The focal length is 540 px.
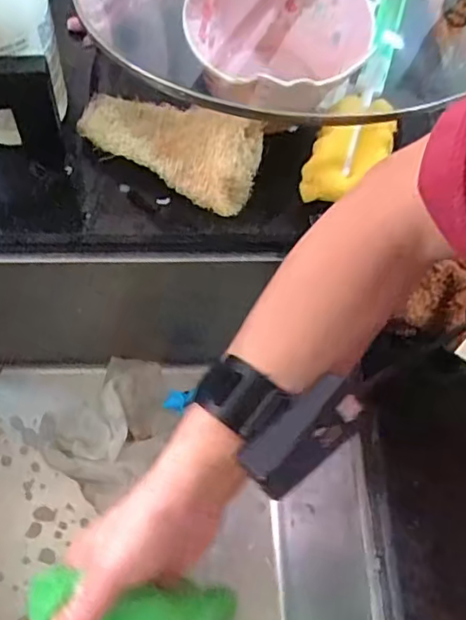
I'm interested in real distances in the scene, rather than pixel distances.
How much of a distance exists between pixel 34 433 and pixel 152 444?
0.13m

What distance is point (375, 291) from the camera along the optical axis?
31.6 cm

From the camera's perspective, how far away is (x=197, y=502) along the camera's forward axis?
0.973 ft

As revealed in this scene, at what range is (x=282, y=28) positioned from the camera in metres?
0.50

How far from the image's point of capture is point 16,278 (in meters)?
0.44

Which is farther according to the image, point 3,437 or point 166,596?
point 3,437

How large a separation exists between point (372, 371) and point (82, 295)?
25.0cm

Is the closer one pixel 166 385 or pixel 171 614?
pixel 171 614

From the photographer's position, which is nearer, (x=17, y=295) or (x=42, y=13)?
(x=42, y=13)

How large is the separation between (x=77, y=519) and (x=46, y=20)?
436mm

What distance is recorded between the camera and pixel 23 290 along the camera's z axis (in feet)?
1.51

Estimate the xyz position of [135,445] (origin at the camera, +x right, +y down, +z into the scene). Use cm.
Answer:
(-10.4, 14.4, 54.9)

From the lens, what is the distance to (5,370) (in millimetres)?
577

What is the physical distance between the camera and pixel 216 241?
1.425ft

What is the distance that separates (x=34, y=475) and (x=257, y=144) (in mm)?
387

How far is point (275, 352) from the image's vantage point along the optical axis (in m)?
0.32

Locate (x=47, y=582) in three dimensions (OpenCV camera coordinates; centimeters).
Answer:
(-11.0, 16.2, 29.2)

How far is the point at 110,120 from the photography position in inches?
17.54

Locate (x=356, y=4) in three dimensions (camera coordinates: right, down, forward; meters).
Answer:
(0.089, -0.228, 0.466)

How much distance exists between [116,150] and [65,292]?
12.6cm

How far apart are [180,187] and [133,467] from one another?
0.28m

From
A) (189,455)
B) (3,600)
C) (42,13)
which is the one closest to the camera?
(189,455)

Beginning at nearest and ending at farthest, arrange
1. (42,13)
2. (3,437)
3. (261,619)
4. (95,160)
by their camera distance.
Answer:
(42,13)
(95,160)
(3,437)
(261,619)
